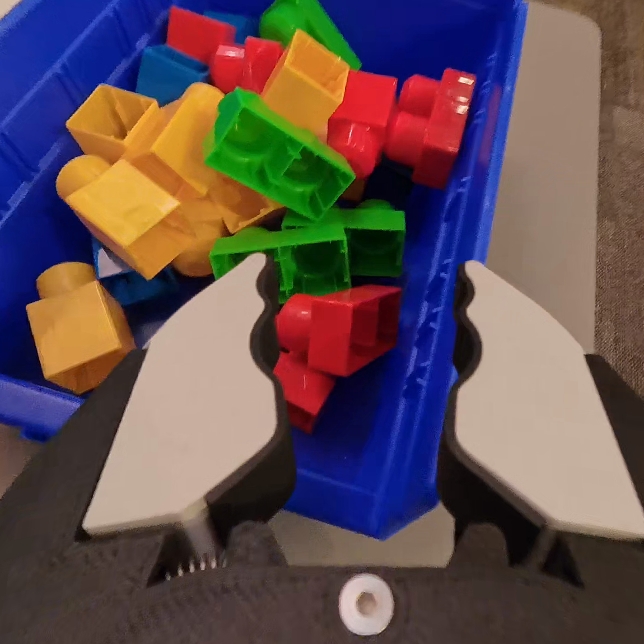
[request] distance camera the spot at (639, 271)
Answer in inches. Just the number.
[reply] 45.0
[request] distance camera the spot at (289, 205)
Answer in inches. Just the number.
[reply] 8.8
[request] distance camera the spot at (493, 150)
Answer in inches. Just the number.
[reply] 6.8
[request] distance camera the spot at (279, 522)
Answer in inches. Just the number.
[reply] 8.7
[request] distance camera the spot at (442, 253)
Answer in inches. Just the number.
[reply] 7.8
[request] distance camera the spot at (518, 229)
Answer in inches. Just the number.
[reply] 11.1
